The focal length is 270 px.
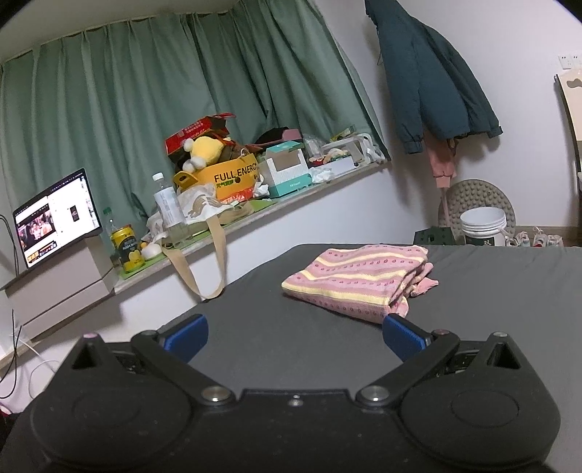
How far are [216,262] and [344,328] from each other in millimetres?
430

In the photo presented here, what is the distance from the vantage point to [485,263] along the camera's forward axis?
392 mm

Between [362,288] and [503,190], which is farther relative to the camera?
[503,190]

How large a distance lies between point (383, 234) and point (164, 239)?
946 millimetres

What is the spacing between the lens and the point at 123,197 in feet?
3.356

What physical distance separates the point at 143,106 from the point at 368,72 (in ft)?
3.869

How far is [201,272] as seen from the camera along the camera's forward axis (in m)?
0.678

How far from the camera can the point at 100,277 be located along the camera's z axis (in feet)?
1.505

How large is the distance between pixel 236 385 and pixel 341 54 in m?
1.335

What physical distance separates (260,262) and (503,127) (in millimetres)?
1398

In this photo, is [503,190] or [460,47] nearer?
[460,47]

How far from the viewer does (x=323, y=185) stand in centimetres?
92.9

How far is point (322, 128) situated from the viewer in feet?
4.302

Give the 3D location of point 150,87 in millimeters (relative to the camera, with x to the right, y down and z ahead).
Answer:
(-753, -846, 1047)

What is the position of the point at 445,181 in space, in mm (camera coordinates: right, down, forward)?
(714, -340, 1125)

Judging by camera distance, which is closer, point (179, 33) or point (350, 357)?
point (350, 357)

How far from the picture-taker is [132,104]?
1.006m

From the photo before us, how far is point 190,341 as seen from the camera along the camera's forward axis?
4.12 inches

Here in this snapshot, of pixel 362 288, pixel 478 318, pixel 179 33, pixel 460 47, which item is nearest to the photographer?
pixel 478 318

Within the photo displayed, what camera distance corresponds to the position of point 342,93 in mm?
1104

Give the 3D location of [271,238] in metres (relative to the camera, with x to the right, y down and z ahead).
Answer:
(-0.078, -0.042, 0.825)

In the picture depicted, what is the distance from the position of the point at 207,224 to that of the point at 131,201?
2.132ft

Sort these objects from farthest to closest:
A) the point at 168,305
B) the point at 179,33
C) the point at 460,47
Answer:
the point at 179,33 > the point at 460,47 > the point at 168,305
